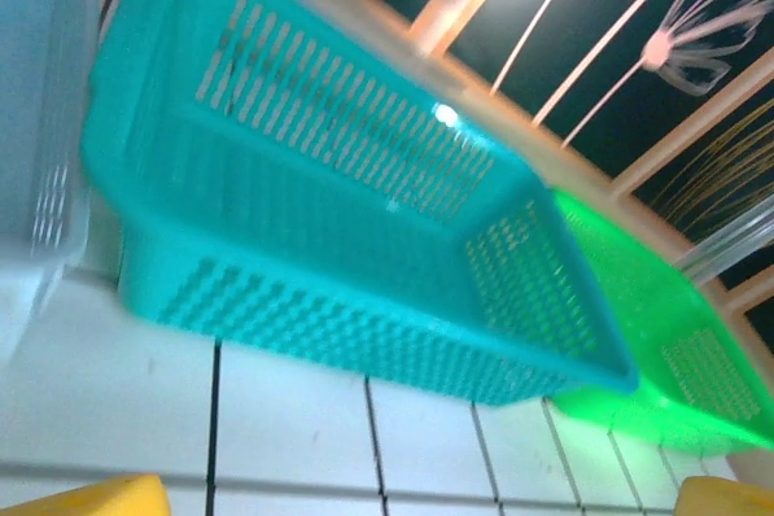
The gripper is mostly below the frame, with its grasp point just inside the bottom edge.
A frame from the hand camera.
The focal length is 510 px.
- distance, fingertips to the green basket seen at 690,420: 40.6cm
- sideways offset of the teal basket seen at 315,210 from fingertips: Left by 8.0cm
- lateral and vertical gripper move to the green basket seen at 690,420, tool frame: Right by 22.8cm, down by 19.6cm
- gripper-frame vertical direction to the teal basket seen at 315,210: Down
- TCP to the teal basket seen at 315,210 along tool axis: 33.1cm
